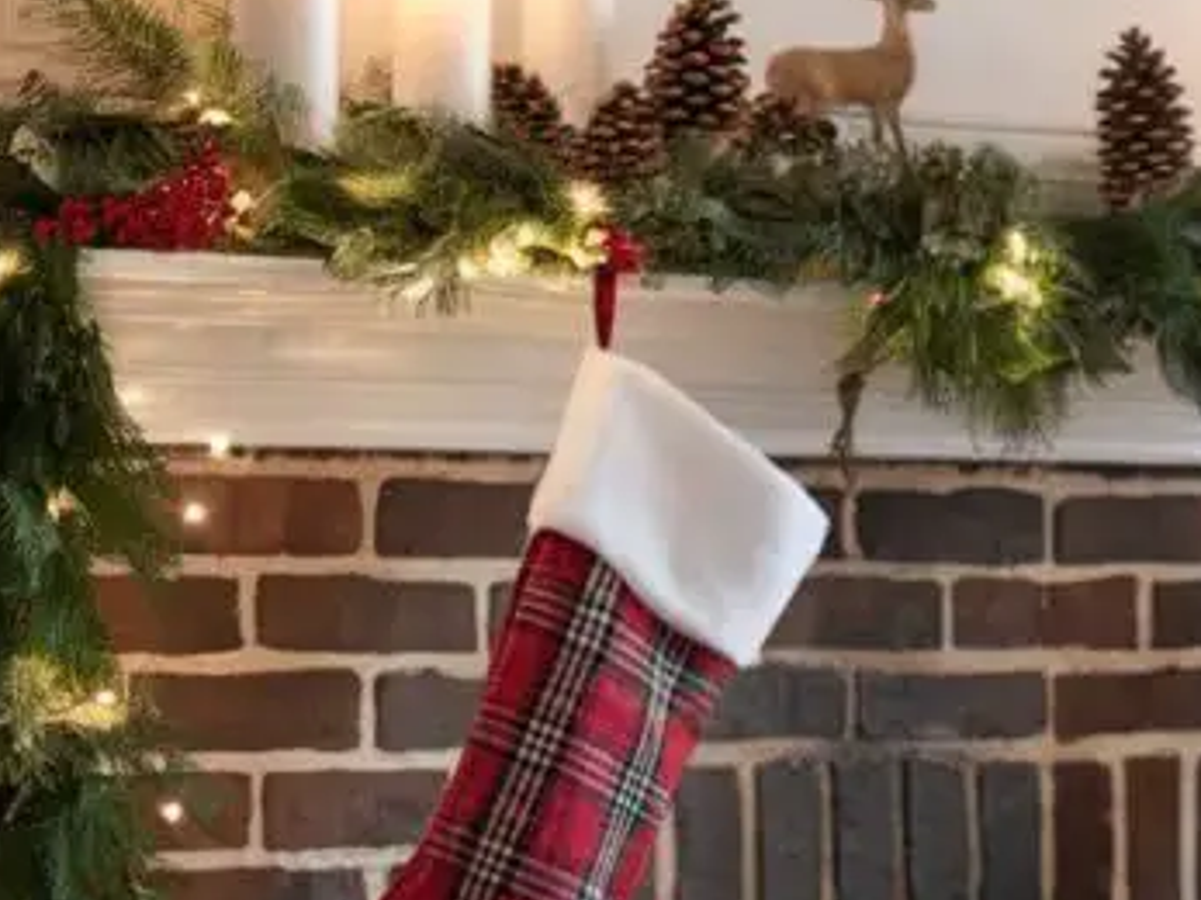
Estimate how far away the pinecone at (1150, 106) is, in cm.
381.2
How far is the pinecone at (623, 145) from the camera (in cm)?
347.9
